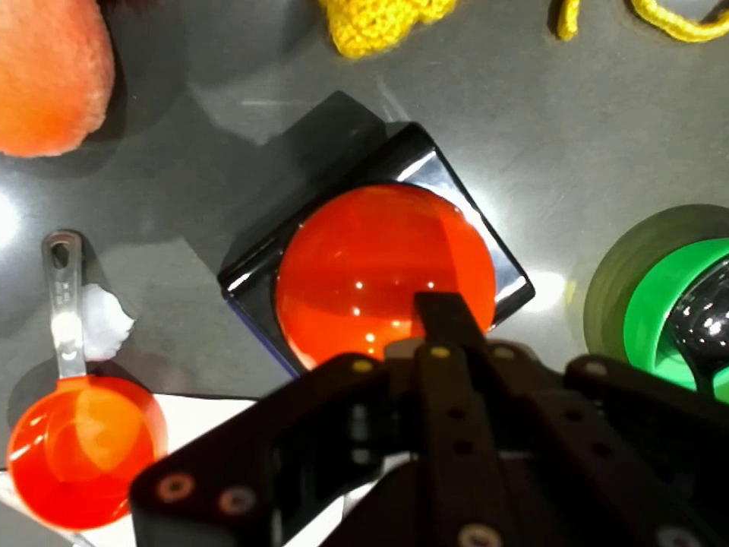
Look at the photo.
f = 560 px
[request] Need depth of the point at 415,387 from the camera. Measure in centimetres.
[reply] 11.3 cm.
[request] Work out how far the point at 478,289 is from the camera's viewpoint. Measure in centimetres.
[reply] 20.0 cm.
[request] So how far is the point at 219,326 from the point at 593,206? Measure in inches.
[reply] 8.8 in.
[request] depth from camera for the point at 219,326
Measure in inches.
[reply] 12.4 in.
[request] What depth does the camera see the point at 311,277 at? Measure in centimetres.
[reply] 19.5 cm.
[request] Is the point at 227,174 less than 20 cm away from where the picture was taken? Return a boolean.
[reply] False
